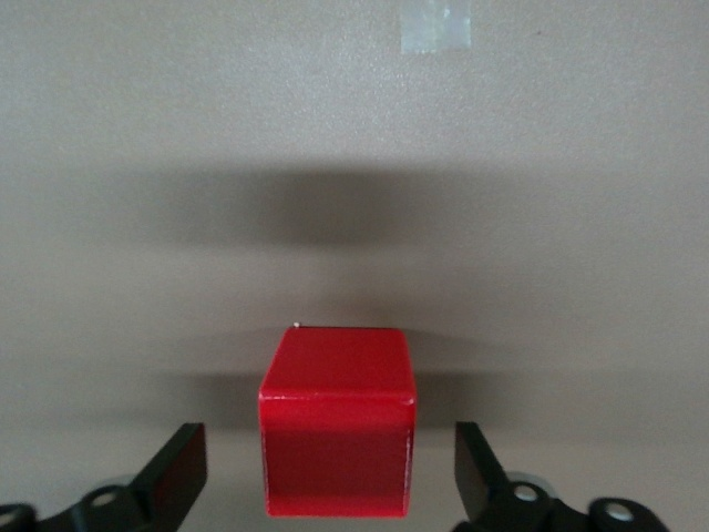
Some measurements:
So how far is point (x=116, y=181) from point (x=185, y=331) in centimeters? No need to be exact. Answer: Best guess: 6 centimetres.
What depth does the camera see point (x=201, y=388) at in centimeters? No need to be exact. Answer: I'd estimate 18 centimetres.
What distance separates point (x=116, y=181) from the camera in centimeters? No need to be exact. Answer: I'd say 16 centimetres.
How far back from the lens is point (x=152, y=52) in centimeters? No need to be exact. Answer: Depth: 15 centimetres.
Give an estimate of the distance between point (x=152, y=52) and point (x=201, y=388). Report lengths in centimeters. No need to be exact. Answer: approx 13 centimetres
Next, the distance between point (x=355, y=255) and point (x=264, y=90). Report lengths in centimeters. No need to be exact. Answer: Roughly 7 centimetres.
